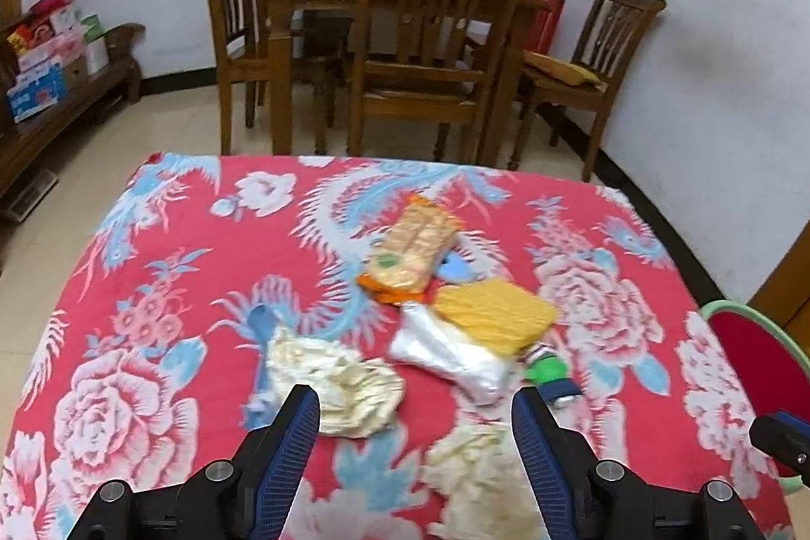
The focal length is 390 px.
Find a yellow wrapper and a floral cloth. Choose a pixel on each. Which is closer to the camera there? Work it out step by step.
Yellow wrapper: pixel (503, 317), depth ≈ 22.9 cm
Floral cloth: pixel (147, 383), depth ≈ 19.5 cm
Comparison: 19.5 < 22.9
Answer: floral cloth
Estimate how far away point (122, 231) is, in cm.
27.6
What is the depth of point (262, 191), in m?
0.338
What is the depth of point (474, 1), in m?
0.745
